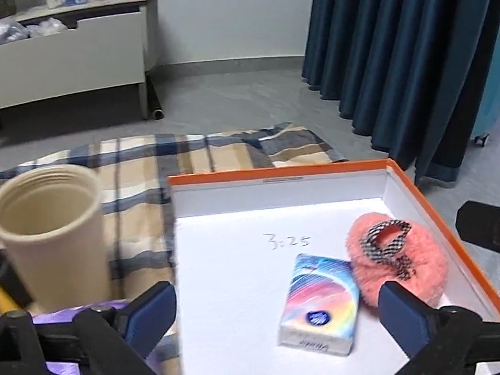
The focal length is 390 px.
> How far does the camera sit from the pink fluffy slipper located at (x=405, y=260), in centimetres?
Roughly 28 centimetres.
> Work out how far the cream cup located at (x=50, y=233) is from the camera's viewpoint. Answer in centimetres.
Roughly 20 centimetres.
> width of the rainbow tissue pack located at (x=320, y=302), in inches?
Roughly 2 inches.
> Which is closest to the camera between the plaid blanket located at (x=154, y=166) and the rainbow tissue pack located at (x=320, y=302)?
The rainbow tissue pack.
